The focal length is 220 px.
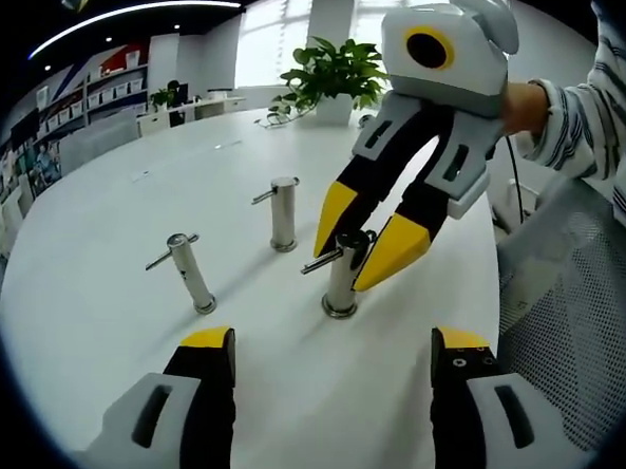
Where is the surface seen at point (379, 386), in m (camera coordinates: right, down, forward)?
(0.039, 0.094, 0.110)

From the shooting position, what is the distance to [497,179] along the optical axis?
1616 mm

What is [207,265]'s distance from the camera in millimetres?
183

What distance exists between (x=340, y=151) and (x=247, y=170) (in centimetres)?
22.5

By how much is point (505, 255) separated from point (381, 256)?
0.808 ft

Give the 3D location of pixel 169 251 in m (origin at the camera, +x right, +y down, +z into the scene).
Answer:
(-0.083, 0.010, 0.109)

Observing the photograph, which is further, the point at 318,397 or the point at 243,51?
the point at 243,51

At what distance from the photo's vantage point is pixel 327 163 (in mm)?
405

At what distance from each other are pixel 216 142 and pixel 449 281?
588 mm

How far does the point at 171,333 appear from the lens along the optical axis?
0.126 meters

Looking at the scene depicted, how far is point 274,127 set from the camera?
677 millimetres

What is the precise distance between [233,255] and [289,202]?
0.237ft

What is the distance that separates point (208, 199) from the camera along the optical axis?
27.5 cm

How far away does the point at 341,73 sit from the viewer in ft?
1.957

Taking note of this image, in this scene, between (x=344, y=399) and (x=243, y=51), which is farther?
(x=243, y=51)

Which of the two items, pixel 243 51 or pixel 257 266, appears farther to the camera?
pixel 243 51

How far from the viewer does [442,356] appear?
2.88 inches

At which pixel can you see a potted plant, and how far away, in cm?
(330, 71), 60.4 cm
